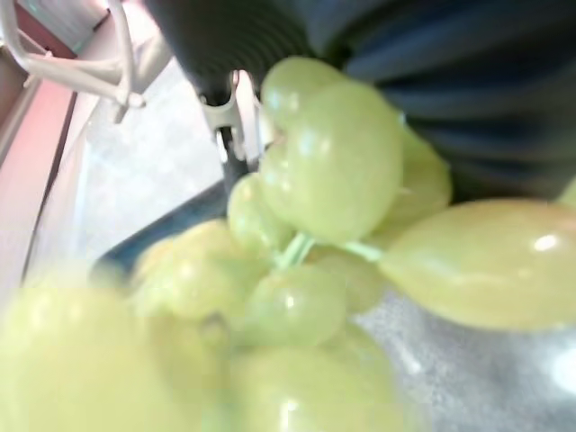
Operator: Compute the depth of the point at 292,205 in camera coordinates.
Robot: 68 millimeters
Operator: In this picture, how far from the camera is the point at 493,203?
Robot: 70 millimeters
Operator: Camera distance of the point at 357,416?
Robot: 60 millimeters
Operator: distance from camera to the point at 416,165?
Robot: 70 millimeters
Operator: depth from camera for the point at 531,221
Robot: 64 millimeters
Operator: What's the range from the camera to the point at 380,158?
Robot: 66 millimeters
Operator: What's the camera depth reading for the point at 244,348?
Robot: 71 millimeters
